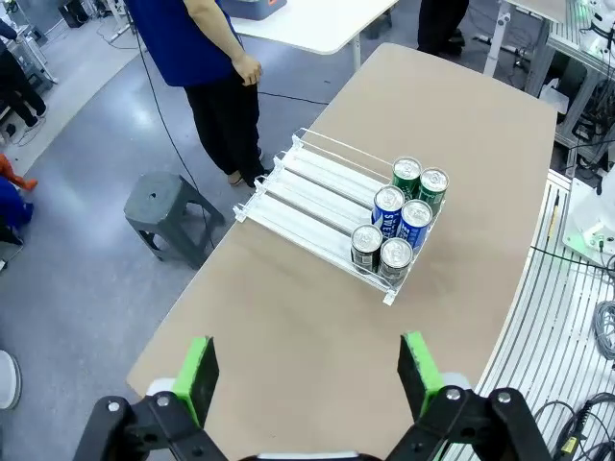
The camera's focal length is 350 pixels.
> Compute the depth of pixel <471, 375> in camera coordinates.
0.554 m
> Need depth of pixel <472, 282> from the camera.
0.629 m
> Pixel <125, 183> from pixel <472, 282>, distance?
2.129 m
